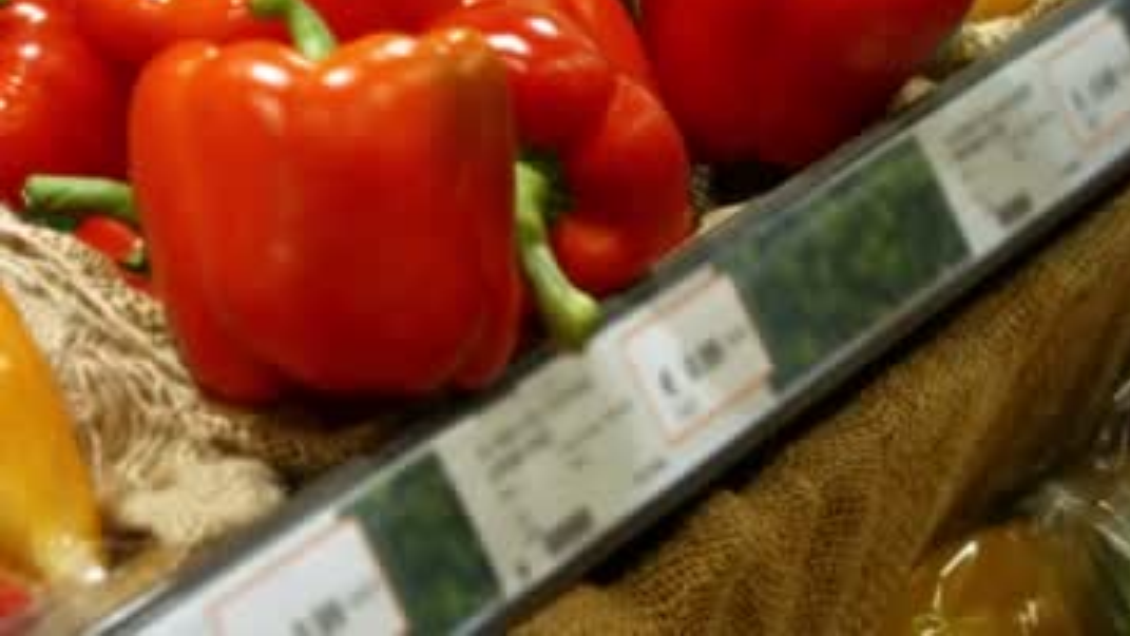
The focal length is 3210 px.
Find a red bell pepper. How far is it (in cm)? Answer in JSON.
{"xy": [327, 207], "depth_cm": 66.2}
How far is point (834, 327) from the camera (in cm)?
75.6
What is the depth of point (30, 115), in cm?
71.9
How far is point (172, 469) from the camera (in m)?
0.684
